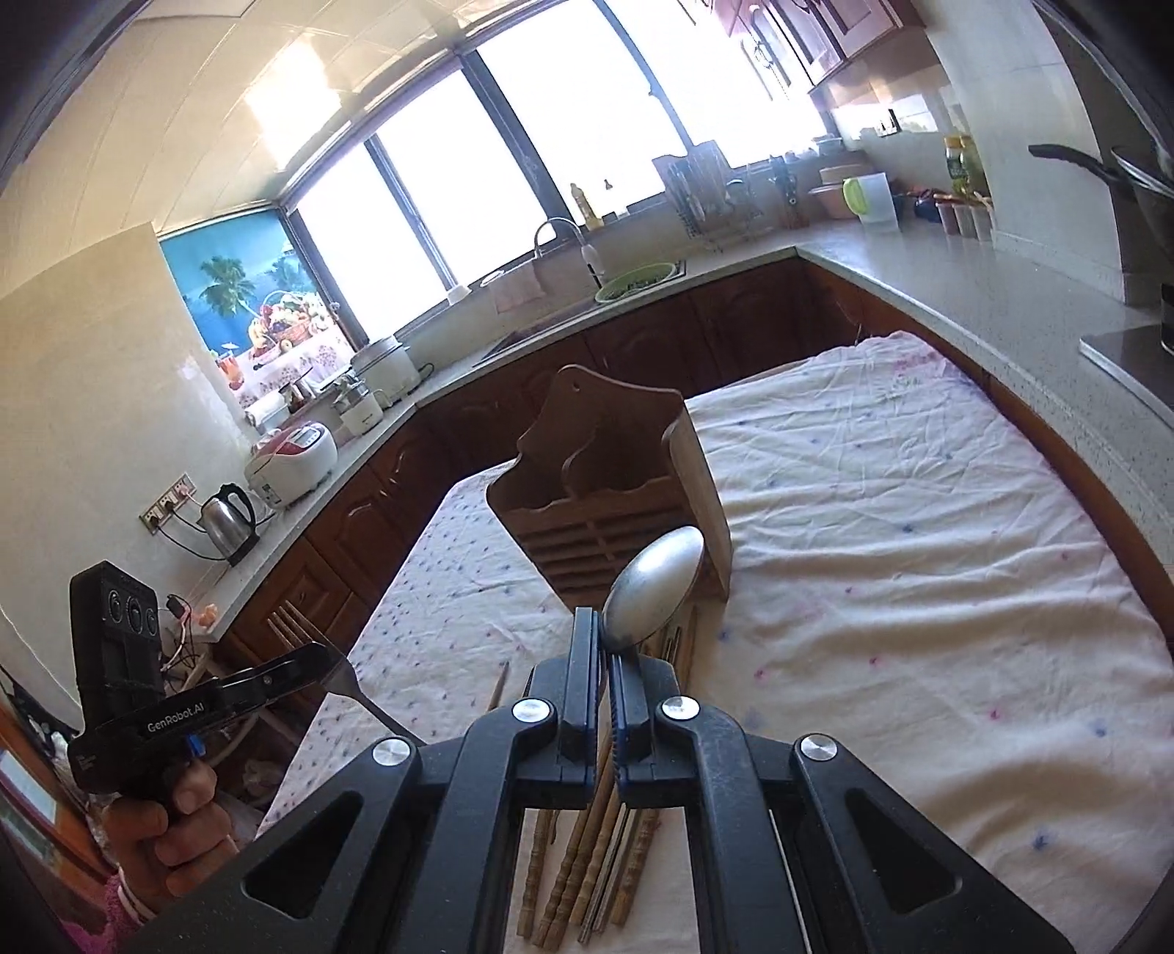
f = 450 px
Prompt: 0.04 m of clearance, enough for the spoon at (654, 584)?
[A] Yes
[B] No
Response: [A]

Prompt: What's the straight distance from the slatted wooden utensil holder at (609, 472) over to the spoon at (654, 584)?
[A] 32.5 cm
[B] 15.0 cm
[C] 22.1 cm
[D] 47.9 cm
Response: [C]

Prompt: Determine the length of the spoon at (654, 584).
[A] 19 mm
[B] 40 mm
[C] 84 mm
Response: [B]

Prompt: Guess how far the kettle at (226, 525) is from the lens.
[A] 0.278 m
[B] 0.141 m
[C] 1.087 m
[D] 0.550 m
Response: [C]

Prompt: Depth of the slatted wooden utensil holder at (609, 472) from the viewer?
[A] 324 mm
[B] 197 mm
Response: [A]

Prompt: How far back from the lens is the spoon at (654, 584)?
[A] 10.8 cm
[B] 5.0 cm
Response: [A]

